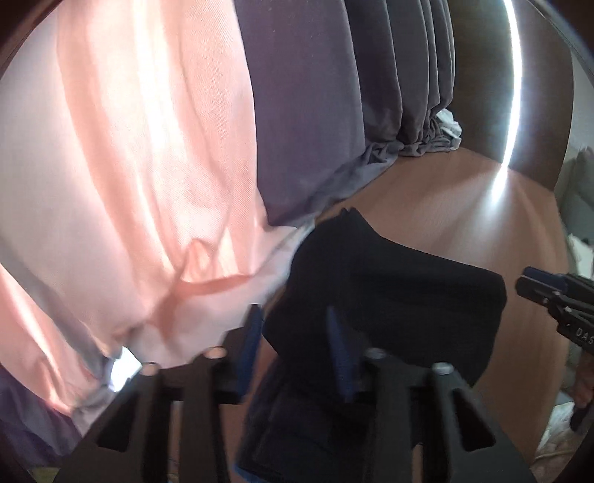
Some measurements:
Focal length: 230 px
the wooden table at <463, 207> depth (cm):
44
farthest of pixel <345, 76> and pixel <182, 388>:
pixel <345, 76>
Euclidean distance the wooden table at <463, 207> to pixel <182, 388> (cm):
61
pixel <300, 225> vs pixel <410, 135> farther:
pixel <410, 135>
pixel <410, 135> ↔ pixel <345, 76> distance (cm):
43
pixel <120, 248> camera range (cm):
15
